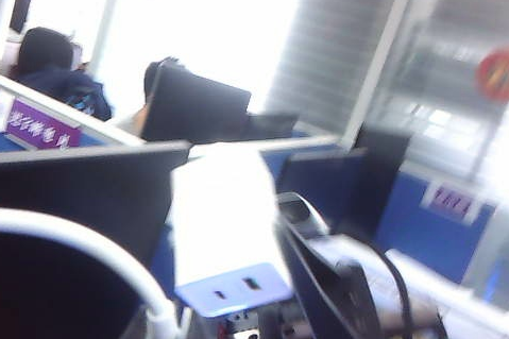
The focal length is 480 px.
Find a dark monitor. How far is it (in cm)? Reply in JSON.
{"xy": [196, 109], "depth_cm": 132.3}
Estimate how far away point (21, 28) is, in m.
3.147
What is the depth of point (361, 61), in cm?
188.0
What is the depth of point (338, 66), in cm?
192.2
